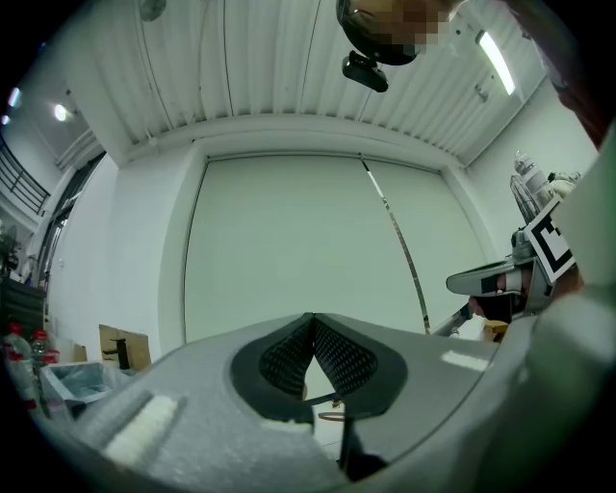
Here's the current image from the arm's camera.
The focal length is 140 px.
Estimate how far from the lens the surface at (309, 281) is.
902 mm
Less than 600 mm from the camera: is that where the surface at (232, 121) is? Write 1 for yes and 0 for no.
0
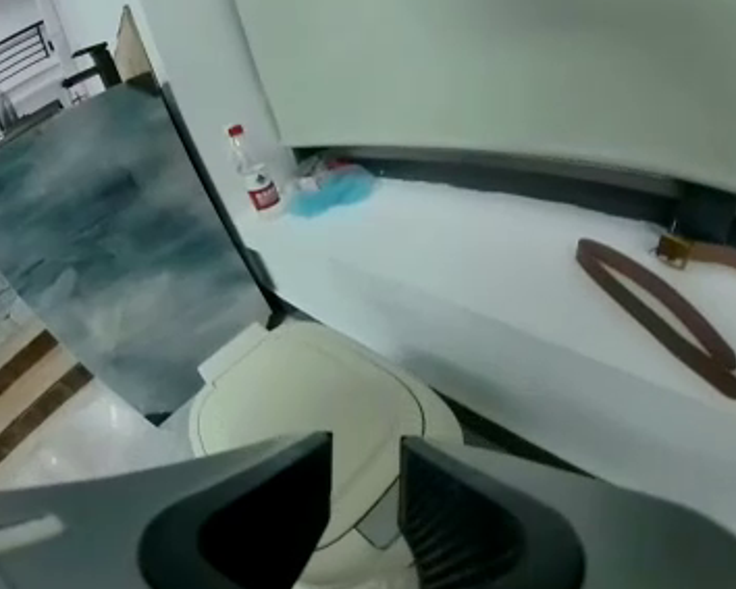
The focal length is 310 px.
Estimate how far from the lens the surface at (242, 261) is.
852 mm
Less than 200 mm from the camera: is that where the surface at (635, 192) is? Write 1 for yes and 0 for no.
0
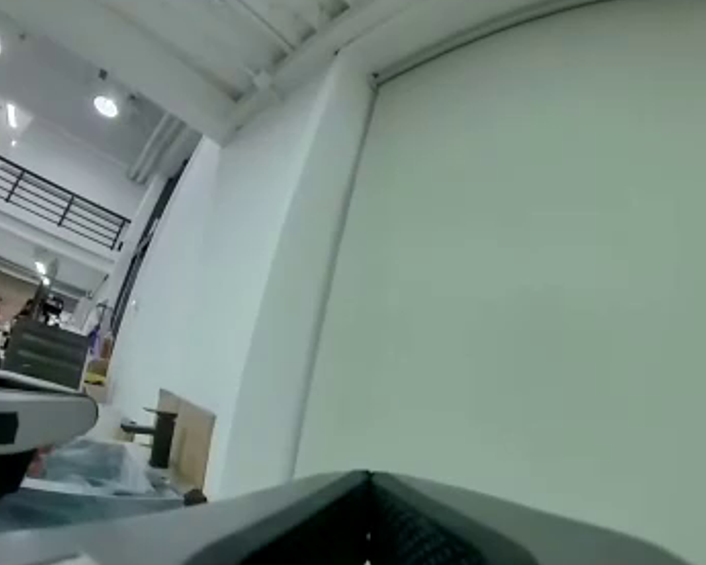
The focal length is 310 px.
Estimate how far from the lens the surface at (592, 518) is.
330 mm
Less than 7000 mm from the camera: is that where the surface at (129, 277) is? Write 1 for yes and 0 for no.
1
